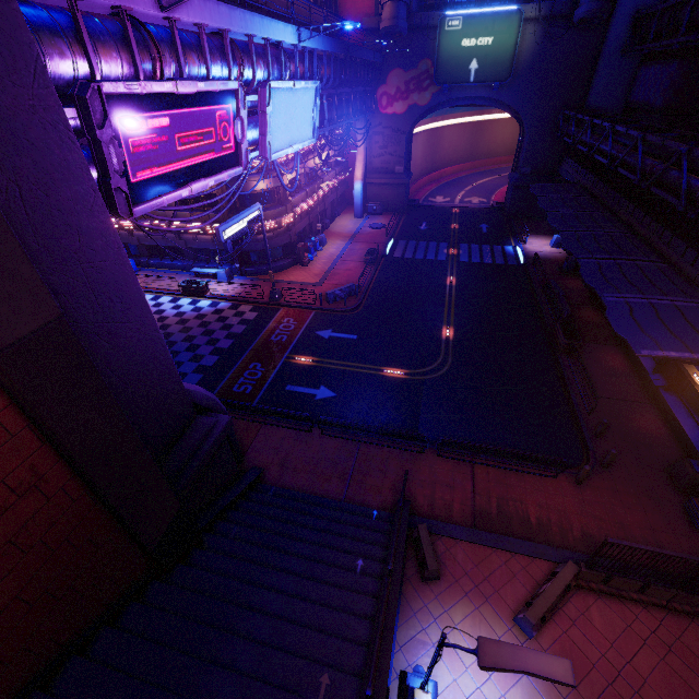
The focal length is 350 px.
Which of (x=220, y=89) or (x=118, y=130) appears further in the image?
(x=220, y=89)

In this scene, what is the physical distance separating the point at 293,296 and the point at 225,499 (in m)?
18.0

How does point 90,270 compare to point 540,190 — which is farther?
point 540,190

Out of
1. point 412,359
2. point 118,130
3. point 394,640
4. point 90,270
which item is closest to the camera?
point 90,270

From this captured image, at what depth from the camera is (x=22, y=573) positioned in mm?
6188

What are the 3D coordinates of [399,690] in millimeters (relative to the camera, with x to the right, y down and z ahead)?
(1337, 9186, 9406)

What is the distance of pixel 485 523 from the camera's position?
13.1 metres

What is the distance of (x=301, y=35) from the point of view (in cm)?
1823

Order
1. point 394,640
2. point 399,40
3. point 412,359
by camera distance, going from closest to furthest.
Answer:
point 394,640, point 412,359, point 399,40

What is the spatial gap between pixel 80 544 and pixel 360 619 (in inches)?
259

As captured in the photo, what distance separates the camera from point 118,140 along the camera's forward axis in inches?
351

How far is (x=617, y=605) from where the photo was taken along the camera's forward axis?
35.8 ft

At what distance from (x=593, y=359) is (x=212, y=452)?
2097 centimetres

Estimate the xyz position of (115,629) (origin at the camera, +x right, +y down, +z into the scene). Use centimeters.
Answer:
(-521, 623, 778)

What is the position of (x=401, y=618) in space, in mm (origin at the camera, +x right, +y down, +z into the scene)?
(1611, 8359, 10852)

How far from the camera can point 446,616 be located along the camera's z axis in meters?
10.9

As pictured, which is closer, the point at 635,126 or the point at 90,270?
the point at 90,270

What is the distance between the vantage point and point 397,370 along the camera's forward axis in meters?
20.6

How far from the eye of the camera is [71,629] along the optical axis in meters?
7.27

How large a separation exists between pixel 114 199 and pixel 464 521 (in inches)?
603

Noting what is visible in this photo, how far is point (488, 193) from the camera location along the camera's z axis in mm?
51656

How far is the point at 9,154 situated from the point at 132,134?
4.08 m

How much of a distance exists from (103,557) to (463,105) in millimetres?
51935
